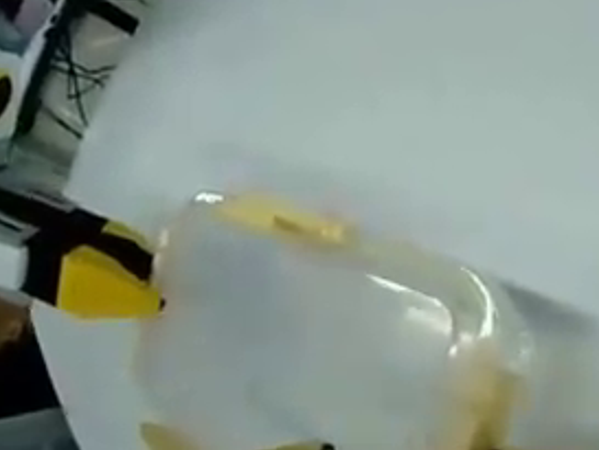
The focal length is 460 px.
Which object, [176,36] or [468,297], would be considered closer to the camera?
[468,297]

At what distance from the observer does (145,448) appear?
1.072 ft

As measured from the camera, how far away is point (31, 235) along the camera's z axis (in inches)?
7.66

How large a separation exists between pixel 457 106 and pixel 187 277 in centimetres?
15.9

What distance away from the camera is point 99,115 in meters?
0.686

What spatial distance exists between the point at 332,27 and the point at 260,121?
0.085 metres

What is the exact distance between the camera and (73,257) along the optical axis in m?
0.187

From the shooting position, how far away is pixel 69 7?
653 mm

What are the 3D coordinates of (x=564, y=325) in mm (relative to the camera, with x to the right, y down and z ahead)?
(98, 38, 150)

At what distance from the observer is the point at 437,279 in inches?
6.75

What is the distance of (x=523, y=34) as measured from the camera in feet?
0.657

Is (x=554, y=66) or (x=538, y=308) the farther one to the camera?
(x=554, y=66)

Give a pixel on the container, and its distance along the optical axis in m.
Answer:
[306,350], 0.191 m

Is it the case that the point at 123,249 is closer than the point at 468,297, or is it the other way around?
the point at 468,297

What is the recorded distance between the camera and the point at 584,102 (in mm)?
168

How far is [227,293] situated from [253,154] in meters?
0.132

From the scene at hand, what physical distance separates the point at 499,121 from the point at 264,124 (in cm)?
17.7

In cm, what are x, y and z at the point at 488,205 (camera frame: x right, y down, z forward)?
(8.1, -0.9, 18.8)
